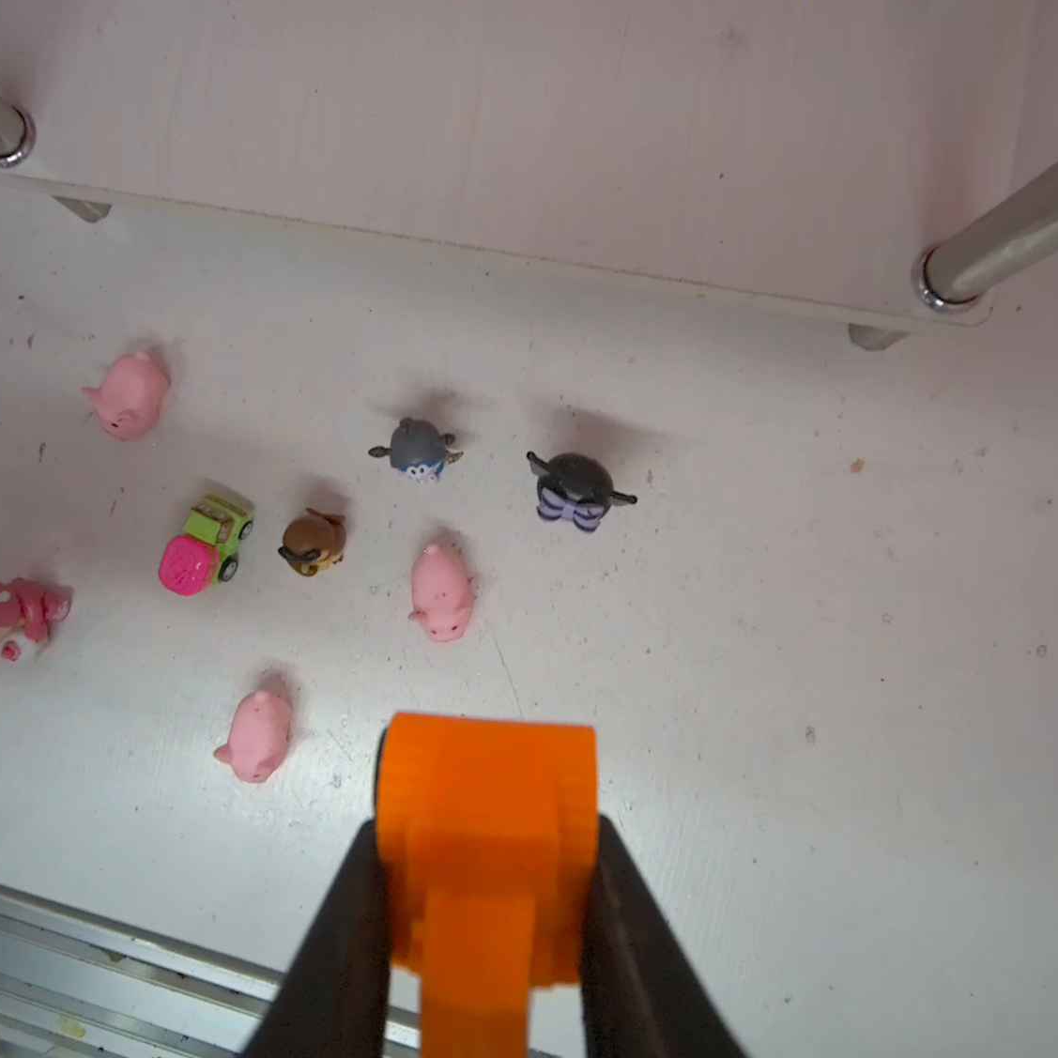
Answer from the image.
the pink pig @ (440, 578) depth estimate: 335 millimetres
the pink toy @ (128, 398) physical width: 43 millimetres
